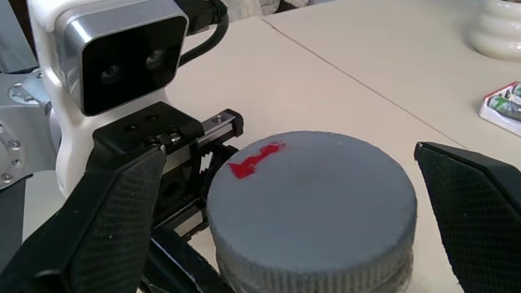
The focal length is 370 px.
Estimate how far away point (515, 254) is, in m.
0.063
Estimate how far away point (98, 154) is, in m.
0.146
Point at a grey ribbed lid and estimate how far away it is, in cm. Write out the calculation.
Position in the image: (311, 194)
Edges: (209, 215), (415, 215)
Size in the image = 415 - 209 = 206 px
Physical size ≈ 4.7 cm
Distance = focal length * physical size / size in the image = 370 * 4.7 / 206 = 8.4 cm
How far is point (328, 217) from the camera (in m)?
0.080
